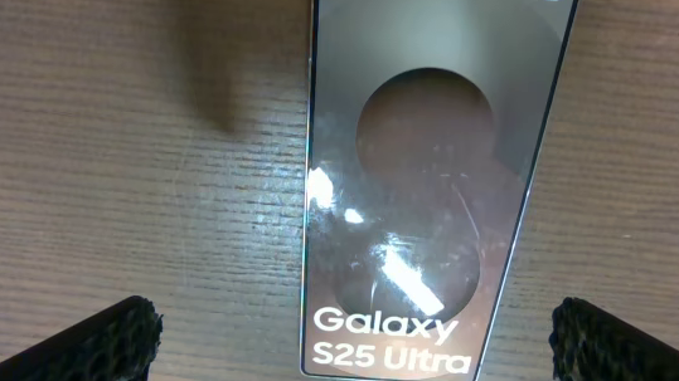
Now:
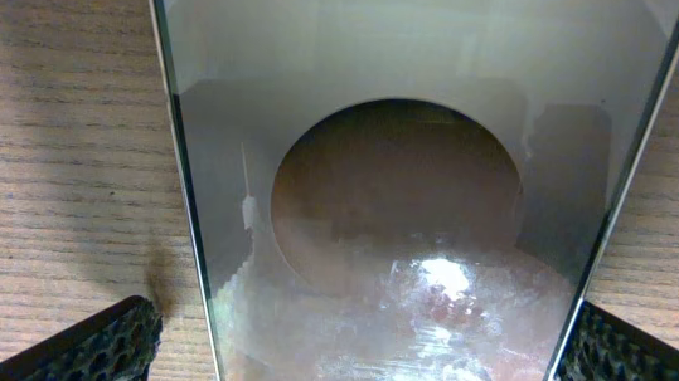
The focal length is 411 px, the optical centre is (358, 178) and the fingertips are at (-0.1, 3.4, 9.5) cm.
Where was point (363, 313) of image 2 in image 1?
[401, 203]
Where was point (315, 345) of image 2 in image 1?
[371, 225]
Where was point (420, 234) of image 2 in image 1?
[437, 147]
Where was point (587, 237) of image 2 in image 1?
[530, 149]
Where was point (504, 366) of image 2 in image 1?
[485, 241]
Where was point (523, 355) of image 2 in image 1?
[496, 232]
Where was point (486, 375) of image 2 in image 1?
[474, 248]
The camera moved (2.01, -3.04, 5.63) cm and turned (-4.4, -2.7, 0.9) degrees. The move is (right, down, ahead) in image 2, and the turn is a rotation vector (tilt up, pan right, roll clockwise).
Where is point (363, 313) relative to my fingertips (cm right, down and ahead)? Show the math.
Same point in image 1: (401, 203)
Lens distortion: small
With the camera's turn undone = (401, 203) rotated by (4.4, 2.7, -0.9) degrees = (421, 171)
Parallax in y = 171 - 313 = -142 px
Pixels from centre = 171 - 178 = -7 px
Depth = (focal length × move down - pixels from centre × move ahead) / parallax = (411 × (-3.04) - (-7) × 5.63) / (-142) = (-1249.44 - (-39.41)) / (-142) = -1210.03 / (-142) = 8.5 cm
Right of the camera = (x - centre x) × depth / focal length = (363 - 358) × 8.5 / 411 = 0.1 cm
Down from the camera = (y - centre y) × depth / focal length = (313 - 178) × 8.5 / 411 = 2.8 cm
From the fingertips = (right, down, depth) - fingertips = (0.1, 2.8, 8.5) - (-0.1, 3.4, 9.5) = (0.2, -0.6, -1.0) cm
Between the fingers? yes
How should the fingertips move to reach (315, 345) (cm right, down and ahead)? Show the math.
Same point in image 1: (371, 225)
Lens distortion: small
With the camera's turn undone = (371, 225) rotated by (4.4, 2.7, -0.9) degrees = (391, 193)
Parallax in y = 193 - 345 = -152 px
Pixels from centre = 193 - 178 = 15 px
Depth = (focal length × move down - pixels from centre × move ahead) / parallax = (411 × (-3.04) - 15 × 5.63) / (-152) = (-1249.44 - 84.45) / (-152) = -1333.89 / (-152) = 8.8 cm
Right of the camera = (x - centre x) × depth / focal length = (315 - 358) × 8.8 / 411 = -0.9 cm
Down from the camera = (y - centre y) × depth / focal length = (345 - 178) × 8.8 / 411 = 3.6 cm
From the fingertips = (right, down, depth) - fingertips = (-0.9, 3.6, 8.8) - (-0.1, 3.4, 9.5) = (-0.8, 0.2, -0.7) cm
Between the fingers? yes
